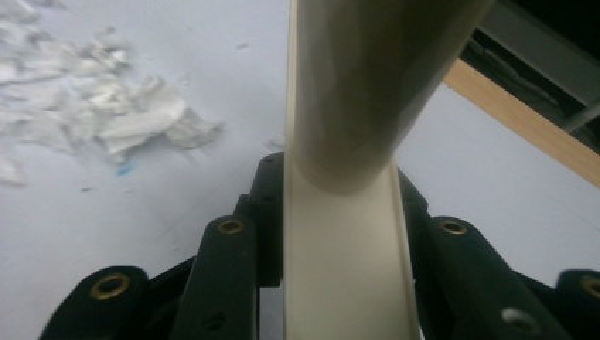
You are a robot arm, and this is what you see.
### How far back from the lens is the surface at column 197, row 174? Give it in inches. Roughly is fine. Answer in JSON.
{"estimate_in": 8}

### Distance of the surface at column 197, row 174 relative to the surface at column 239, row 174? Give it in inches. Roughly is fine. Answer in JSON.
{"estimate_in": 1}

### does the camera sit more than 3 inches from the surface at column 61, row 320
Answer in JSON.
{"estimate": false}

### What's the camera's distance to the surface at column 587, row 177? Give it in inches. Roughly is fine. Answer in JSON.
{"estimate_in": 12}

### Where along the depth axis is the surface at column 304, row 301, counting from the camera? Give it in inches. Roughly is fine. Answer in JSON.
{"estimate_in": 3}

